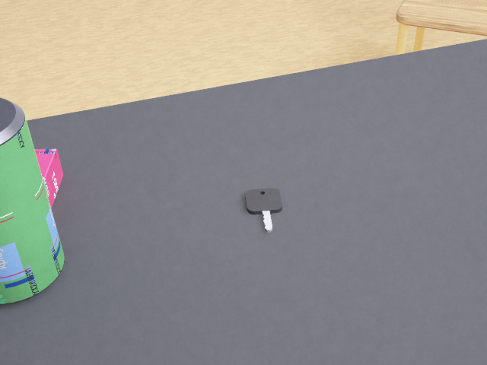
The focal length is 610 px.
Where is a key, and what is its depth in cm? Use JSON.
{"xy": [264, 204], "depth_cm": 47.0}
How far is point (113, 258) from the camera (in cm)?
43.2
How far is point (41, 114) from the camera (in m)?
2.328
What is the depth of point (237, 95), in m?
0.615
